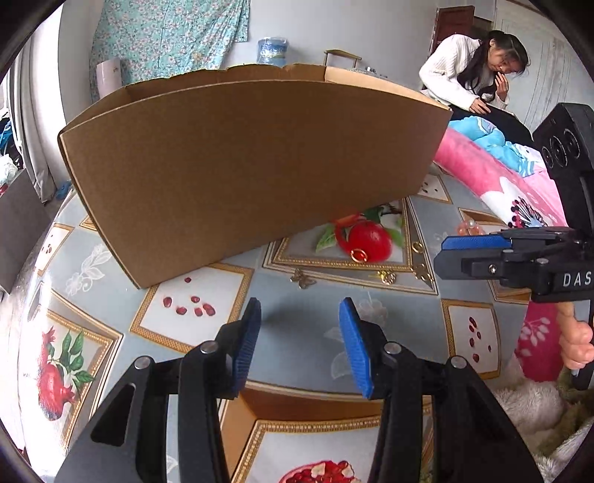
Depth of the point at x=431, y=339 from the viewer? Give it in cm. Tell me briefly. The camera sees the point at x=431, y=339 at a depth of 12.5 cm.
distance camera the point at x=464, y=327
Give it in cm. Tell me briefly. The z-distance from the camera to the point at x=464, y=327 is 13.0 cm.
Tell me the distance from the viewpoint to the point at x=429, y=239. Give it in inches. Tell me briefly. Measured from the camera, the point at x=429, y=239 is 7.5 in away.
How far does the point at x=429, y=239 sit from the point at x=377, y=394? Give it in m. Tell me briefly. Taking depth into account, the point at x=377, y=394 and the point at x=429, y=239 are 0.172 m apart.
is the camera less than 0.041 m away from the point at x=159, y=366 no
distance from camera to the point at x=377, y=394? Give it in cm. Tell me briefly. The z-distance from the camera to the point at x=377, y=394 is 6.3 cm.
